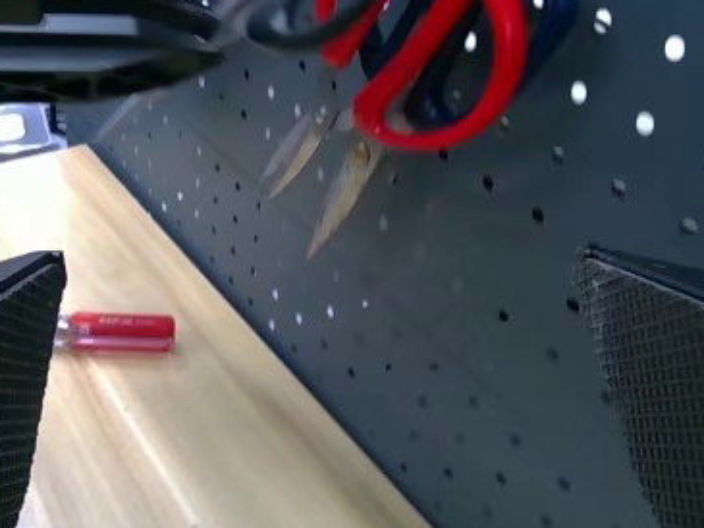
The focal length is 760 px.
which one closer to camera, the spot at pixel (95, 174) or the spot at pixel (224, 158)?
spot at pixel (224, 158)
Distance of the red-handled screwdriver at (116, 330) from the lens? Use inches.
17.3
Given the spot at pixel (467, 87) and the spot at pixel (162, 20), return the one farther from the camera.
spot at pixel (467, 87)
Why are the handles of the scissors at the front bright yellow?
They aren't yellow; the handles of the scissors at the front are red.
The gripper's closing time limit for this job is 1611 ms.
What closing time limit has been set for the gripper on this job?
The gripper's closing time limit is 1611 ms.
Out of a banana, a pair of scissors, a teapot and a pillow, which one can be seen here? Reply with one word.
scissors
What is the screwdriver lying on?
a light wooden surface
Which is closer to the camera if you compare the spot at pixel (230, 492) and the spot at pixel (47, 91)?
spot at pixel (47, 91)
